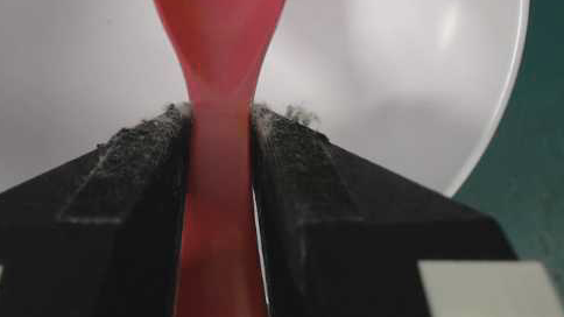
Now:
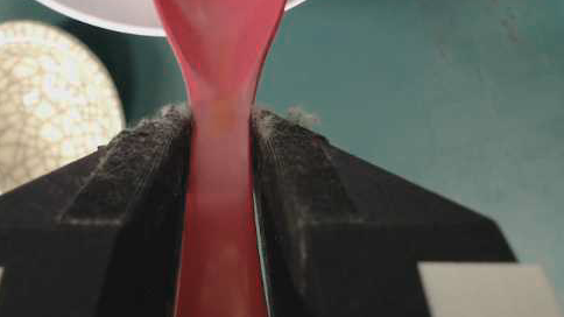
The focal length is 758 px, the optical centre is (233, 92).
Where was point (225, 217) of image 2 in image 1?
moved
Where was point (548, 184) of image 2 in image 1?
out of view
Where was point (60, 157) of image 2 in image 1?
out of view
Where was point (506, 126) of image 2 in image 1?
out of view
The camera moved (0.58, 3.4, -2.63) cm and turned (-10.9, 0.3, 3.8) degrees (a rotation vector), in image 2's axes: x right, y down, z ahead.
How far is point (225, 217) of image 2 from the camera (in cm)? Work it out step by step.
Match in image 1: it moved, so can't triangulate
Depth ≈ 15.3 cm
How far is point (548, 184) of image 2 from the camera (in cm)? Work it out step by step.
Match in image 1: out of view, so can't triangulate
Depth ≈ 31.0 cm
